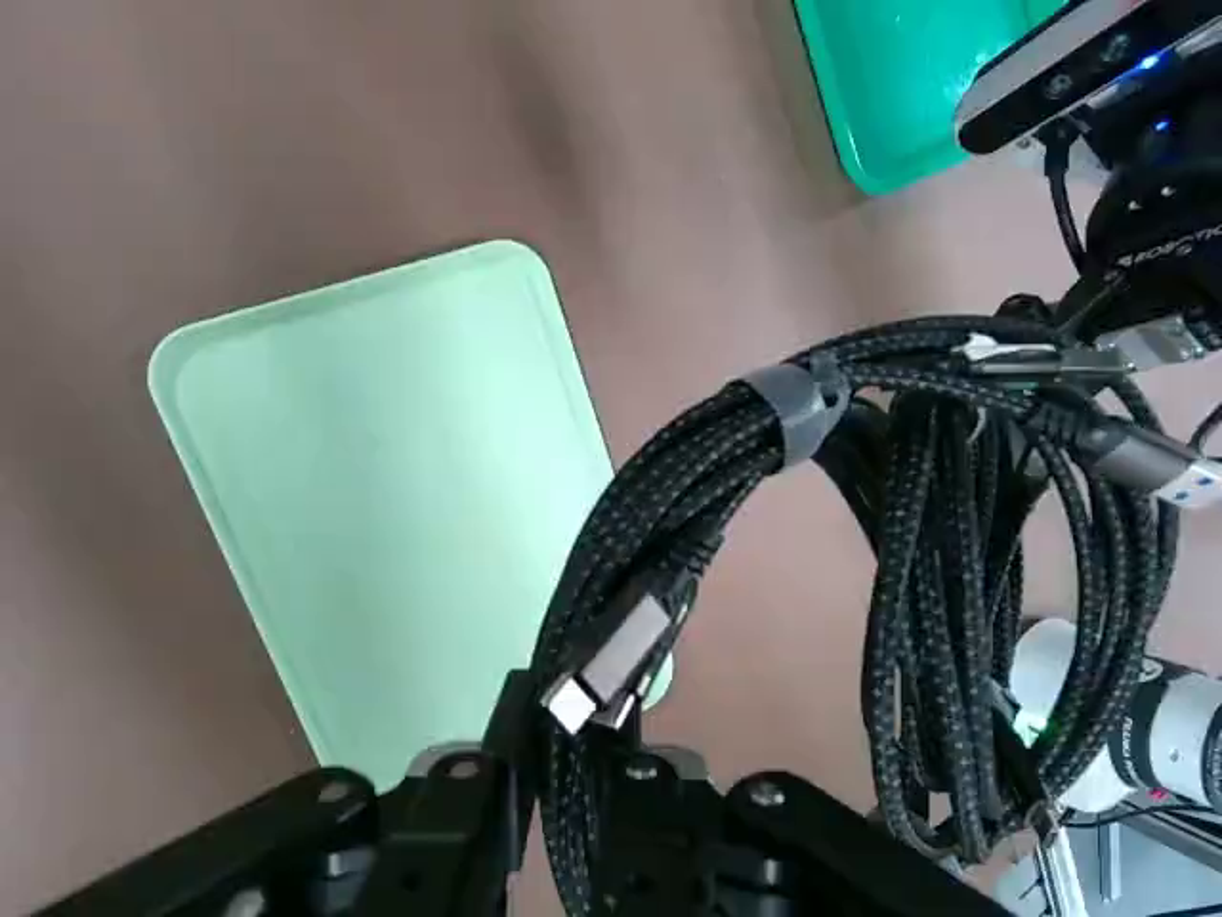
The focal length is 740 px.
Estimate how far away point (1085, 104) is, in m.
0.273
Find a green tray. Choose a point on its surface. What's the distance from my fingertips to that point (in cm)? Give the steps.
Where the fingertips would meet: pixel (575, 709), depth ≈ 15.6 cm
Green tray: pixel (388, 440), depth ≈ 50.7 cm
Ahead = object depth - fingertip depth = 50.7 - 15.6 = 35.1 cm
Right of the fingertips ≈ -14.6 cm
Down from the fingertips ≈ -7.0 cm
Straight-line distance = √(ahead² + right² + down²) = √(35.1² + (-14.6)² + (-7.0)²) = 38.7 cm
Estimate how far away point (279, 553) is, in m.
0.484
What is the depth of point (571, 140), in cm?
54.5
